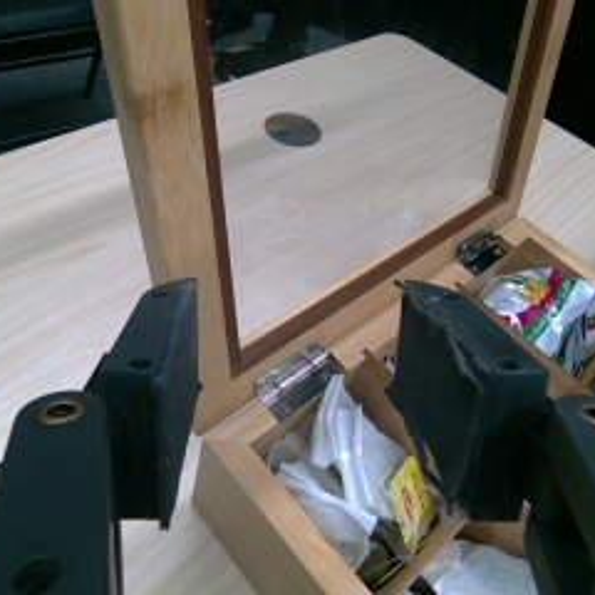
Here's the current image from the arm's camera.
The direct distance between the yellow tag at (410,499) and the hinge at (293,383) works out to 6 centimeters.
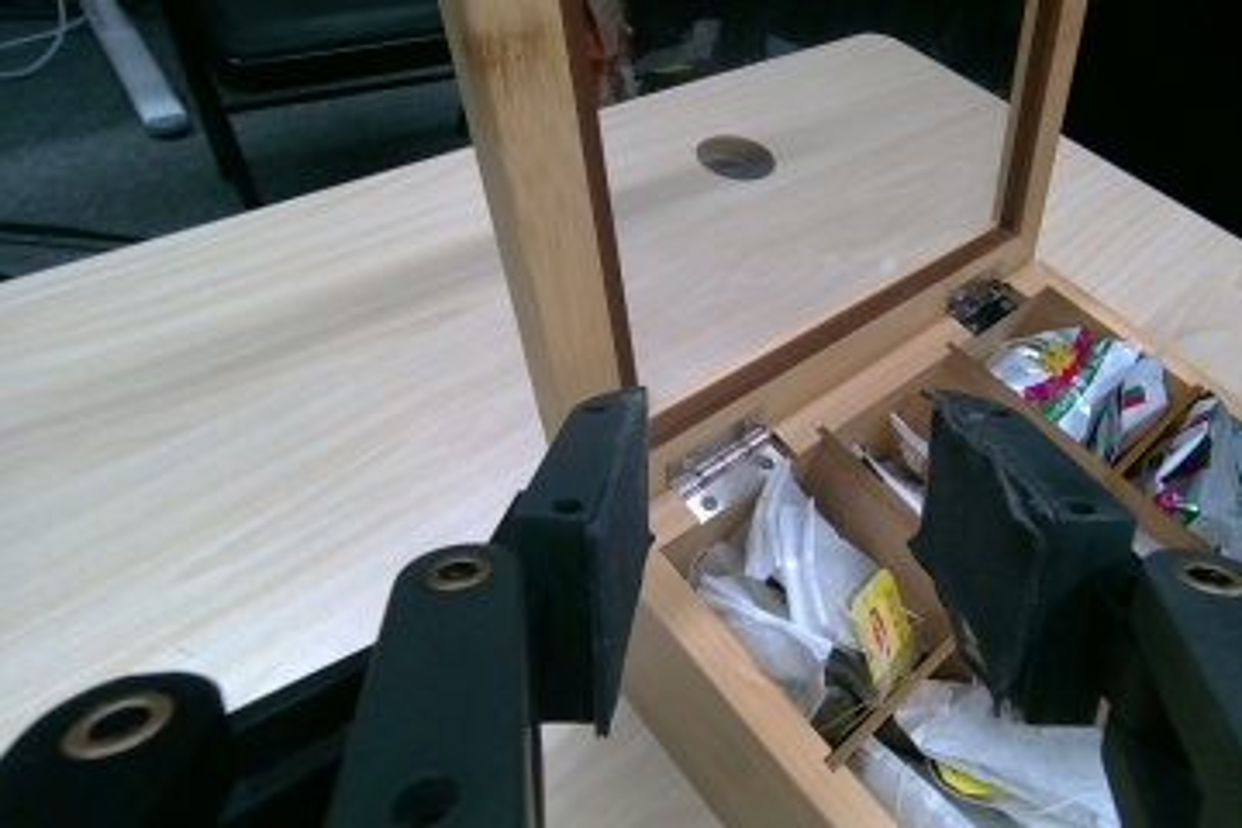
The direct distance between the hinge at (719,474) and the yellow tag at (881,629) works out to 6 centimeters.
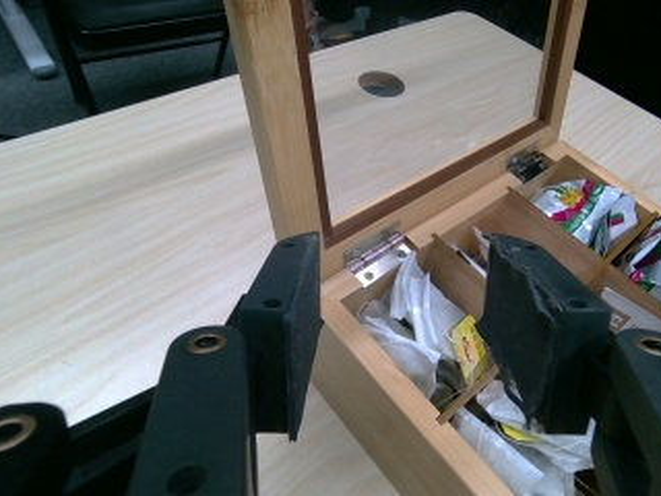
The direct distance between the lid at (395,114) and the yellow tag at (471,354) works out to 12 centimeters.
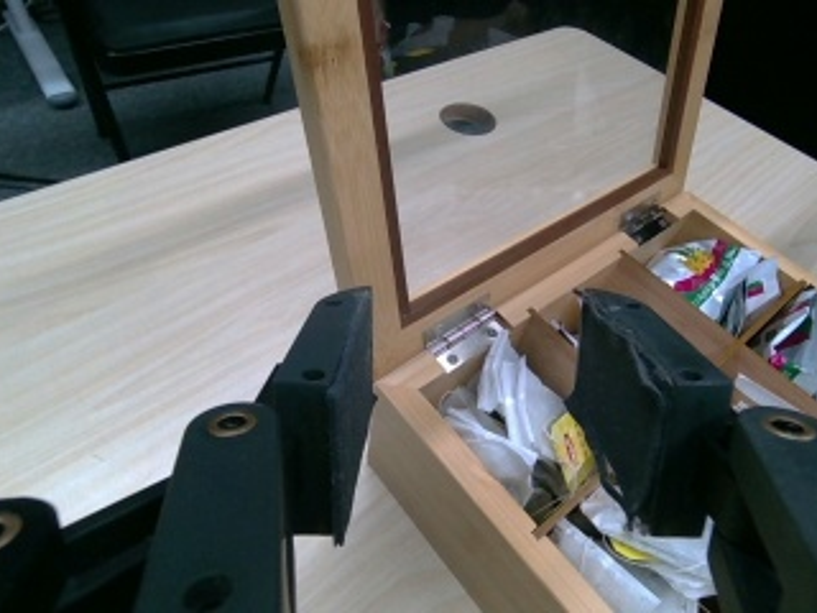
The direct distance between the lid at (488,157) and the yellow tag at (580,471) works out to 13 centimeters.
